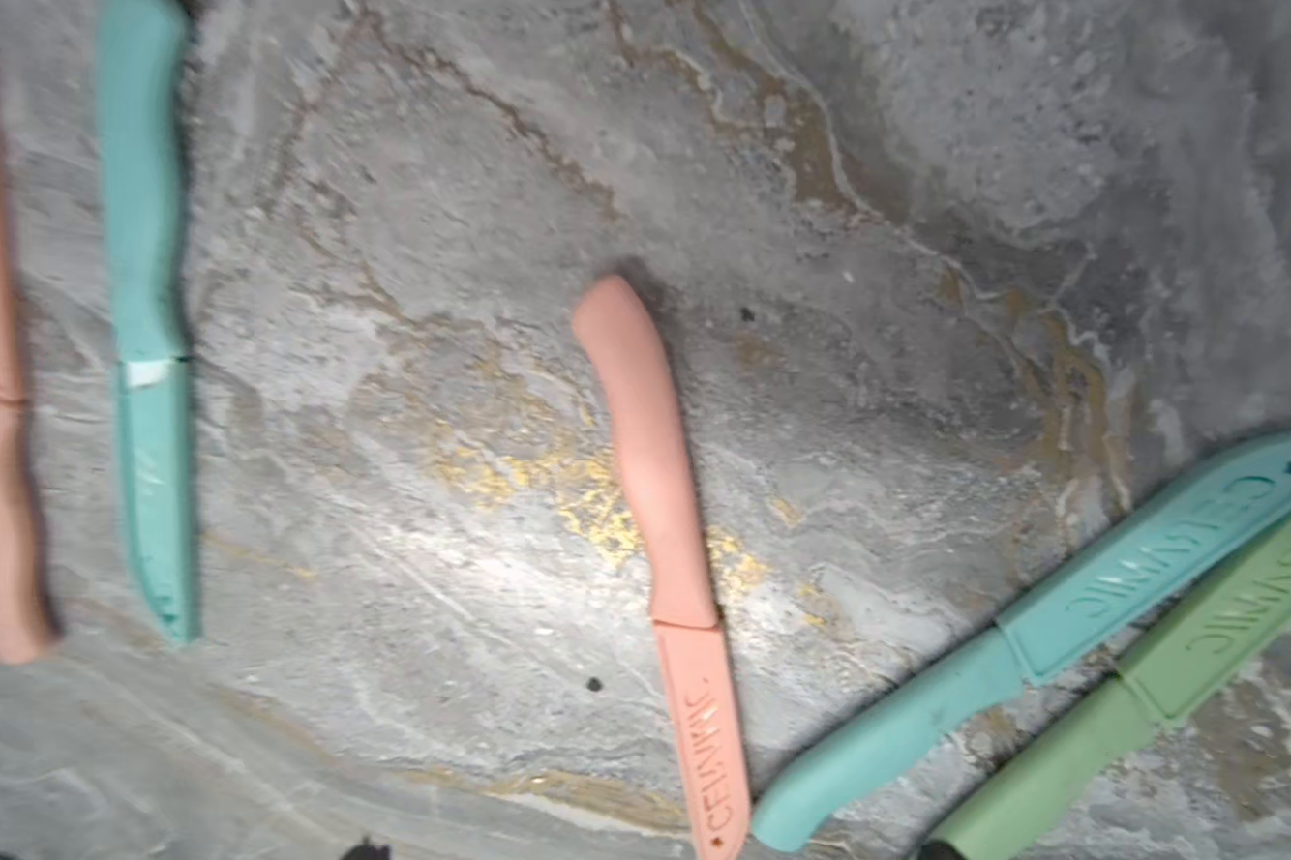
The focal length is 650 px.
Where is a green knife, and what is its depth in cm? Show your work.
Location: (1228, 620)
Endpoints: (1178, 605), (1236, 673)
Span in the image = √((1236 − 1178)² + (673 − 605)²) = 89 px
Real span ≈ 2.2 cm
Depth = focal length × real span ÷ span in the image = 650 × 2.2 ÷ 89 = 16.1 cm
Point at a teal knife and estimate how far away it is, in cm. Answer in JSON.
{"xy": [144, 24], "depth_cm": 15.4}
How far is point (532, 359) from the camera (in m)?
0.170
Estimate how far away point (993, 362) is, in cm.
15.5
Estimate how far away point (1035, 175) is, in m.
0.143
